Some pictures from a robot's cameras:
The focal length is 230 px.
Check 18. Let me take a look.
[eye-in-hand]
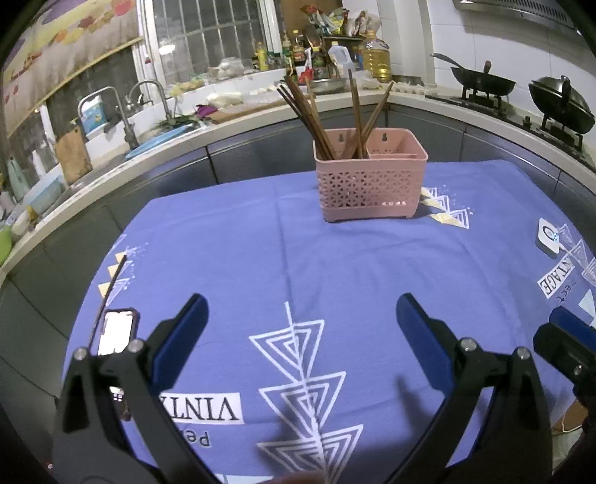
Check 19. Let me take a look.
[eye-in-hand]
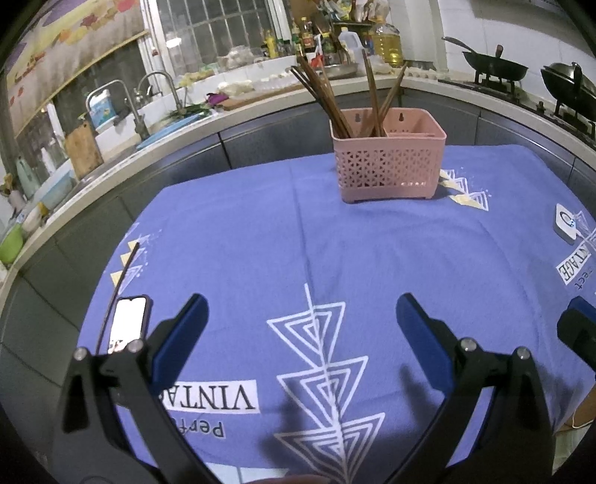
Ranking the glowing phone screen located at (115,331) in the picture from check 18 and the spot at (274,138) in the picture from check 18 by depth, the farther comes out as the spot at (274,138) in the picture from check 18.
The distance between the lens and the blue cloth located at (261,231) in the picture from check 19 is 13.0 inches.
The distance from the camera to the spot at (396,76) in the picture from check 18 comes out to 37.7 inches.
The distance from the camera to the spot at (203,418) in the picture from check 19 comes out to 6.3 inches.
